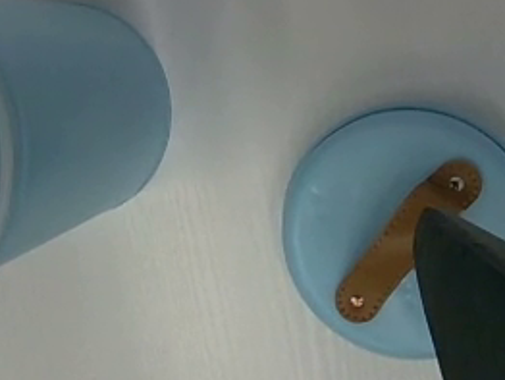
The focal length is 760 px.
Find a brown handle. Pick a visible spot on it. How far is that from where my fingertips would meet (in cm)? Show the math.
Where the fingertips would meet: pixel (199, 228), depth ≈ 14.9 cm
Brown handle: pixel (451, 190), depth ≈ 30.0 cm
Forward = object depth - fingertip depth = 30.0 - 14.9 = 15.1 cm
Right of the fingertips ≈ 9.9 cm
Down from the fingertips ≈ 0.5 cm
Distance = √(forward² + right² + down²) = √(15.1² + 9.9² + 0.5²) = 18.1 cm
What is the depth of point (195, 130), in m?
0.356
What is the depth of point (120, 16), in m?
0.361
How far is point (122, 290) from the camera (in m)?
0.376
